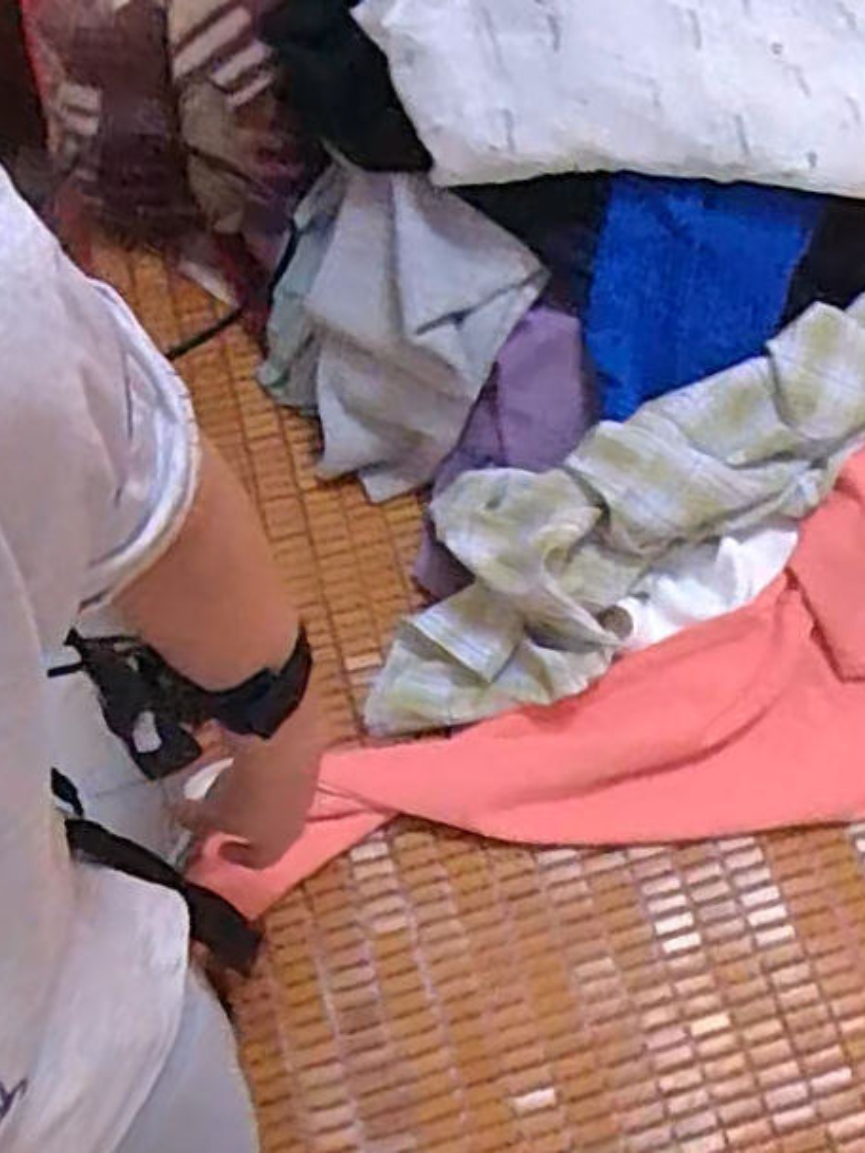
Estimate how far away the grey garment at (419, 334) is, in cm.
96.5
